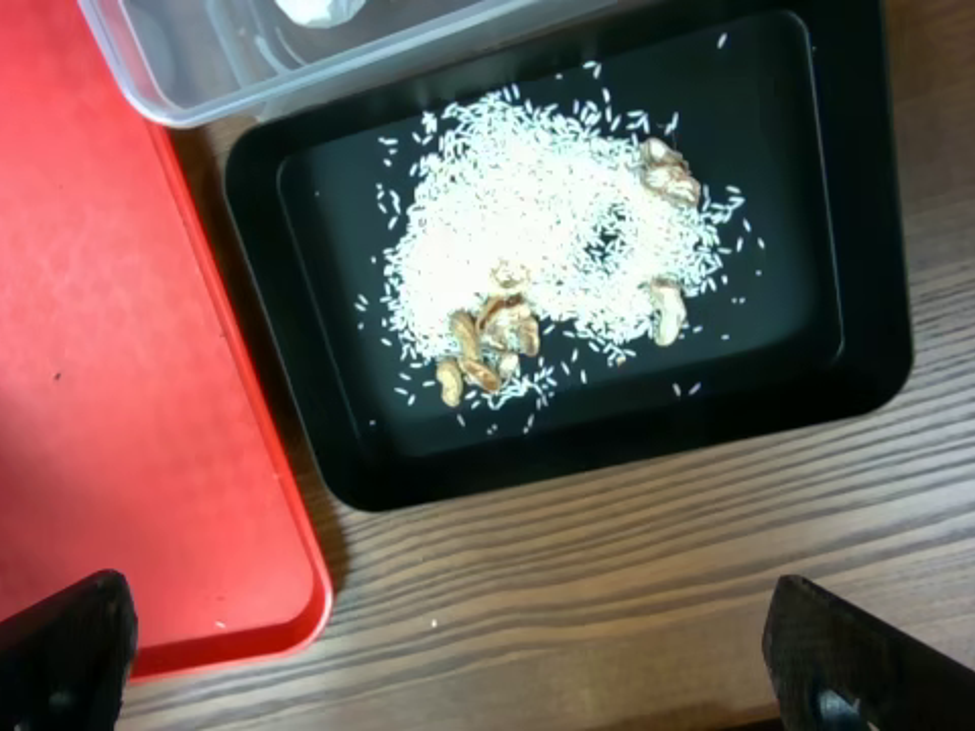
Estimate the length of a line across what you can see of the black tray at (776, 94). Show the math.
Physical size ≈ 27.6 cm
Edges: (264, 311), (895, 181)
Apparent size = √((895 - 264)² + (311 - 181)²) = 644 px
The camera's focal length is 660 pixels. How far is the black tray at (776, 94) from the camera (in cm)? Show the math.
Depth = focal length × physical size / apparent size = 660 × 27.6 / 644 = 28.3 cm
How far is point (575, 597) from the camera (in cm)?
36.7
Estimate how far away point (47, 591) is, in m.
0.40
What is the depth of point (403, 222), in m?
0.32
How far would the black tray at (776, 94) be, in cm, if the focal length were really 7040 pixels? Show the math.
Depth = focal length × physical size / apparent size = 7040 × 27.6 / 644 = 301.7 cm
